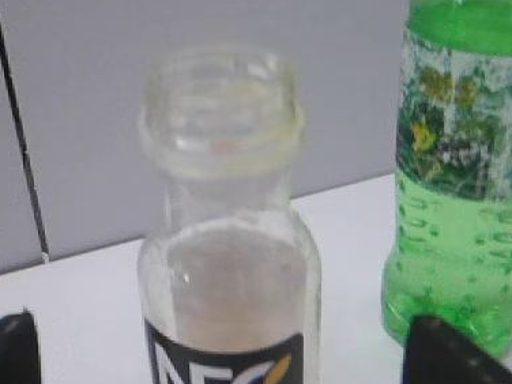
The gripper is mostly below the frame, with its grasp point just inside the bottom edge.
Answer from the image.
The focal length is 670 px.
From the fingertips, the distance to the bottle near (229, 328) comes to 2 in.
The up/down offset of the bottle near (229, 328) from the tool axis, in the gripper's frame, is 1 in down.
